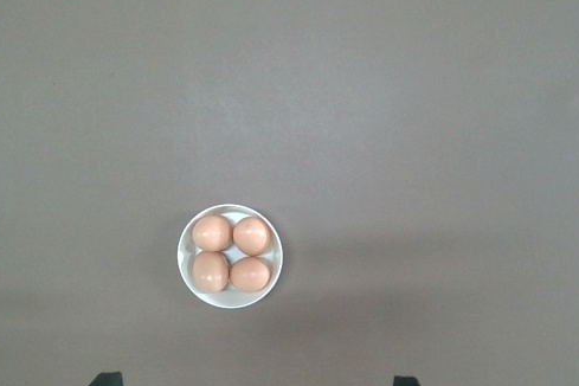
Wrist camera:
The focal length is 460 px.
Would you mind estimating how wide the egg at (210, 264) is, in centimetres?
Just about 4.2 centimetres.

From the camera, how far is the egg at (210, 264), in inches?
It's 20.4 inches away.

